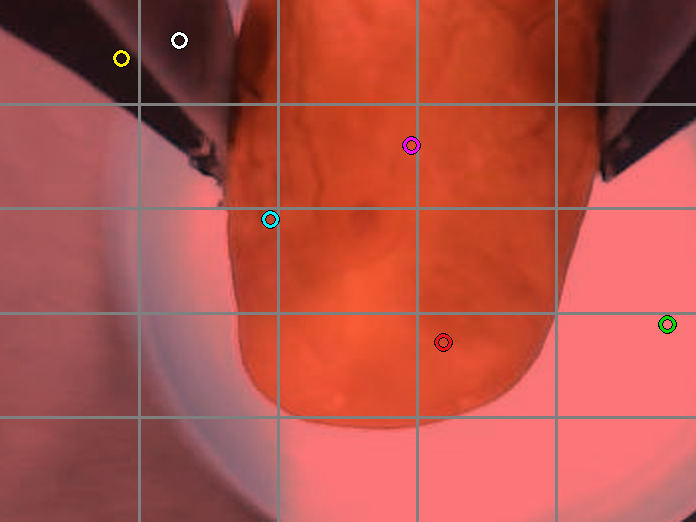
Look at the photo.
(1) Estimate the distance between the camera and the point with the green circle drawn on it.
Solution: about 26.8 cm
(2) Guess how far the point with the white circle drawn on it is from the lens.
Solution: about 10.6 cm
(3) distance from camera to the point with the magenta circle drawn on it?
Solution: about 10.8 cm
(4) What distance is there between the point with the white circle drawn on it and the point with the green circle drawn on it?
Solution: about 20.5 cm
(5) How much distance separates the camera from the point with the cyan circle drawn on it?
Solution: about 11.8 cm
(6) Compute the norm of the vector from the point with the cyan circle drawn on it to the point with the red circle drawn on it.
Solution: about 2.8 cm
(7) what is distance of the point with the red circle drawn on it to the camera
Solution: about 11.6 cm
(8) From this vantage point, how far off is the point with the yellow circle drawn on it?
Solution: about 9.8 cm
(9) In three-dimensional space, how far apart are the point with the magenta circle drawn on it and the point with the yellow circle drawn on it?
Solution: about 3.3 cm
